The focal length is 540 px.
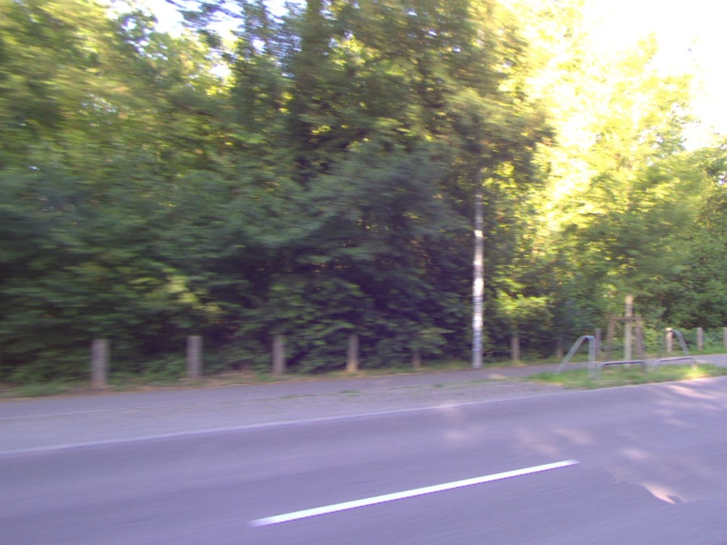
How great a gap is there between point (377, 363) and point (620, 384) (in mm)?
5393

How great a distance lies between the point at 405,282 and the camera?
41.0ft

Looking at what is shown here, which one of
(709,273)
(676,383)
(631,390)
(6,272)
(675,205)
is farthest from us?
(709,273)

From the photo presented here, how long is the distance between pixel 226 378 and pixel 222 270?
2078 mm

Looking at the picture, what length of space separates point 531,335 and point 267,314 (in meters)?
7.57

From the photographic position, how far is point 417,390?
883 centimetres

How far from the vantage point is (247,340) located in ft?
39.8

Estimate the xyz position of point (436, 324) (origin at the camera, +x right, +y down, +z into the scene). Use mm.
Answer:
(1756, 1206, 12831)

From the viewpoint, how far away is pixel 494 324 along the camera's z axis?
14001 millimetres

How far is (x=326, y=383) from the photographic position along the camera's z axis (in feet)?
31.9

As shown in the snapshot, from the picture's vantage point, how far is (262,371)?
37.1 feet

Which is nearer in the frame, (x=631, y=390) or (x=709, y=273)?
(x=631, y=390)

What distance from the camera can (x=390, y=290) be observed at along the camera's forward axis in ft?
42.7

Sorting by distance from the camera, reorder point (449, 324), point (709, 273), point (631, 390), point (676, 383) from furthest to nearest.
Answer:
point (709, 273), point (449, 324), point (676, 383), point (631, 390)

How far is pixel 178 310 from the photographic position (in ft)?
36.6

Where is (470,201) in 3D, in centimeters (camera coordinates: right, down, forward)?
(283, -180, 1419)

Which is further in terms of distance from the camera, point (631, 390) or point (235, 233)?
point (235, 233)

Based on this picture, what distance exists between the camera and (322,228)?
34.9ft

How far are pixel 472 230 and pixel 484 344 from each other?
3179mm

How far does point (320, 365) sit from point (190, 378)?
280 cm

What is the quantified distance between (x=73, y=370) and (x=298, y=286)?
14.4 feet

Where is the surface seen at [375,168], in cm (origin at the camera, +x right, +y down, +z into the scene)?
(23, -173, 951)
